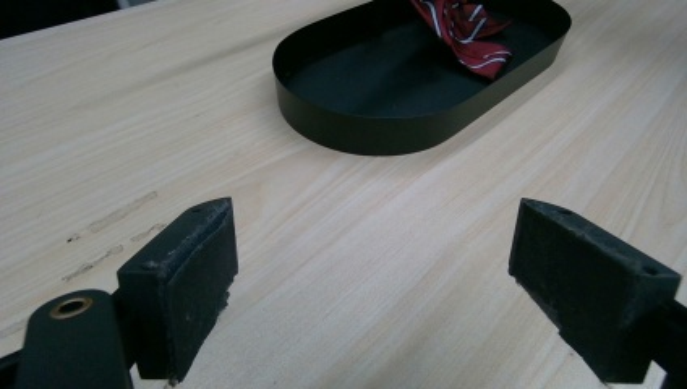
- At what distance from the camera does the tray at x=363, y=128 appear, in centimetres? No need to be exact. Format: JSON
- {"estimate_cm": 22}
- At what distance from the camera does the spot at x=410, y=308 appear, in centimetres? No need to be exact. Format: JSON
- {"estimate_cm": 16}
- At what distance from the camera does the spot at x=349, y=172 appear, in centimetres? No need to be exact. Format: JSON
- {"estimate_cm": 22}
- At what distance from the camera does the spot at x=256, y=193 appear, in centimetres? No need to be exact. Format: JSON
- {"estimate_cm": 21}
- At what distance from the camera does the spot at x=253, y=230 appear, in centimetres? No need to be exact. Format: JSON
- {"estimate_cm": 19}
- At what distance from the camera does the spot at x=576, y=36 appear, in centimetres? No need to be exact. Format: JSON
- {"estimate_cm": 36}
